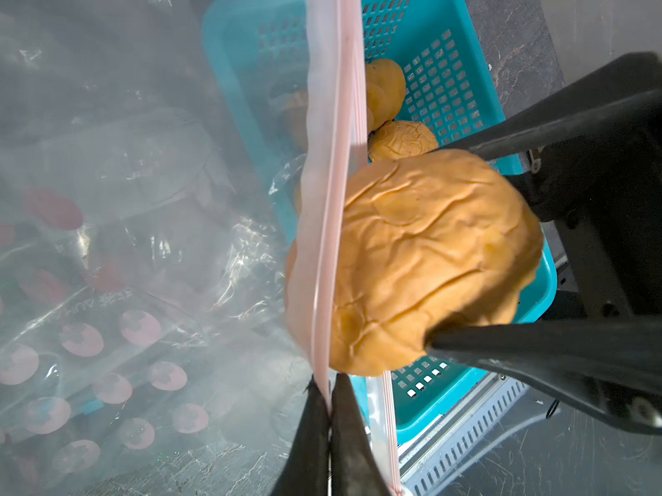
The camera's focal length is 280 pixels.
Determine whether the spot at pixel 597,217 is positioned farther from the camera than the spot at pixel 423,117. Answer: no
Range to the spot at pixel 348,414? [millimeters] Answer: approx. 77 millimetres
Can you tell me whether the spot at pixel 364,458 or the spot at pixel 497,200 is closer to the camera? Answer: the spot at pixel 364,458
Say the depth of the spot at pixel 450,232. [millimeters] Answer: approx. 87 millimetres
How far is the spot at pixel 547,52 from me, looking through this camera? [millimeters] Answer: approx. 491 millimetres
